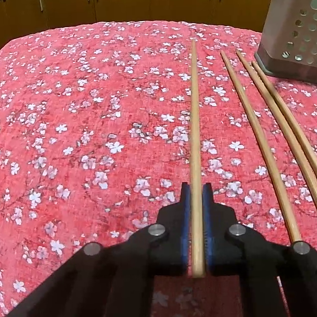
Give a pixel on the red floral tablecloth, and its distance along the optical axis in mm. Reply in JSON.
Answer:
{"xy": [61, 121], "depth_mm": 171}

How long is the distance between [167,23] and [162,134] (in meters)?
0.236

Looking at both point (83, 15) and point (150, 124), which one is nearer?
point (150, 124)

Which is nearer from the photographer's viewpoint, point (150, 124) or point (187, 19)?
point (150, 124)

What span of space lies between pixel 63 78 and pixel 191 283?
22.8cm

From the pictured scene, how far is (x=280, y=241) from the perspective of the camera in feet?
0.351

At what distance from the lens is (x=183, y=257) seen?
70mm

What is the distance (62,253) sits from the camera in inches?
4.35

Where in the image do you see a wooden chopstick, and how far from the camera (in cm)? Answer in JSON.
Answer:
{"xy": [195, 121], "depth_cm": 15.7}

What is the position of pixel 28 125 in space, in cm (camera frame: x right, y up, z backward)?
(-12.7, 2.7, -17.0)

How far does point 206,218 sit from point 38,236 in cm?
10.9

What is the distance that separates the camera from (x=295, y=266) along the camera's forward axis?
55mm

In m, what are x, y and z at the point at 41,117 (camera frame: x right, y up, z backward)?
(-0.114, 0.035, -0.175)

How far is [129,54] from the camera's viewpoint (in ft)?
0.752

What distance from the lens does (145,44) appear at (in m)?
0.244

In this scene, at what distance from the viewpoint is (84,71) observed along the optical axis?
213 millimetres

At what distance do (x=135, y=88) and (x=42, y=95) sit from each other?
0.348 ft

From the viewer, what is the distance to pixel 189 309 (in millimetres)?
91
